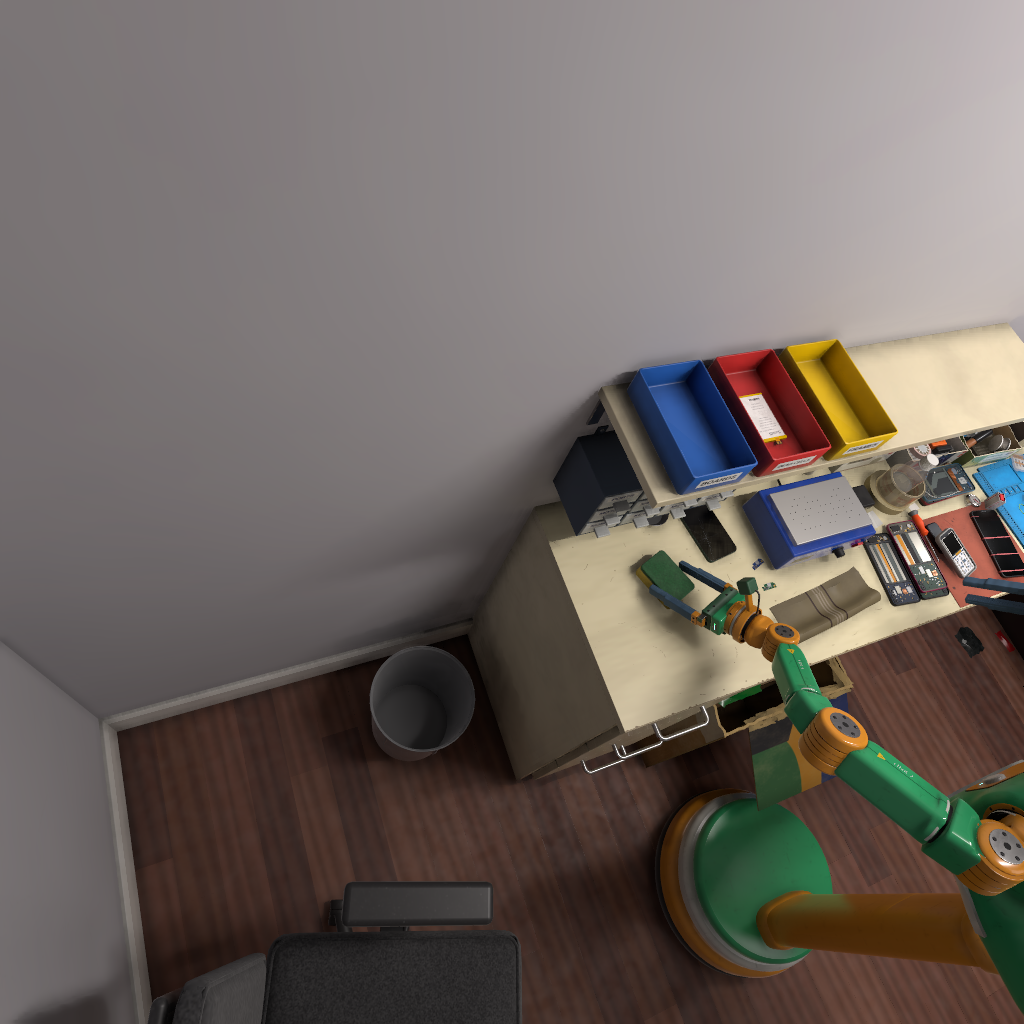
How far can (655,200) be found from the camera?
0.739m

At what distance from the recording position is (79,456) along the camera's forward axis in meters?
0.784

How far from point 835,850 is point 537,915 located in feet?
2.841

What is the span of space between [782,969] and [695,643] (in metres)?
0.926

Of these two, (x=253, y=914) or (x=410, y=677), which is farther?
(x=410, y=677)

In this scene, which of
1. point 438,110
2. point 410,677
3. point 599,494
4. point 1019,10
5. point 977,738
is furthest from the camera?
point 977,738

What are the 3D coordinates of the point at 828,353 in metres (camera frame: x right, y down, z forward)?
(0.519, -0.260, 1.165)

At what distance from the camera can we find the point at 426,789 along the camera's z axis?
178.2cm

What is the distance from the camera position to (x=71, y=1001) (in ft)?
3.511

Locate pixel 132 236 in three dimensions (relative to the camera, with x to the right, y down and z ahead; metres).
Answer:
(-0.304, -0.221, 0.569)

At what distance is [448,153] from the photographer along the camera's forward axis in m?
0.602

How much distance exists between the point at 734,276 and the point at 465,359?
14.31 inches

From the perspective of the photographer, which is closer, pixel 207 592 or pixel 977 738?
pixel 207 592

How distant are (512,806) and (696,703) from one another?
0.763 meters

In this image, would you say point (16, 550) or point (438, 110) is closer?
point (438, 110)

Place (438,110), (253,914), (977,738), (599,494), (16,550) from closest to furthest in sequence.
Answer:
(438,110)
(16,550)
(599,494)
(253,914)
(977,738)

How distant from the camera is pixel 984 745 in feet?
7.299

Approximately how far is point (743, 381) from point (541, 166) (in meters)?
0.585

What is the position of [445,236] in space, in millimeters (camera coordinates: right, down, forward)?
(-64, -265, 683)

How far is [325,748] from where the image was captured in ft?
5.809

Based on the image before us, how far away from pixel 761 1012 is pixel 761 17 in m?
2.023

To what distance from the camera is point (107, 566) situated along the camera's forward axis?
3.329ft

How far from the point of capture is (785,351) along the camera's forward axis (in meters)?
1.107
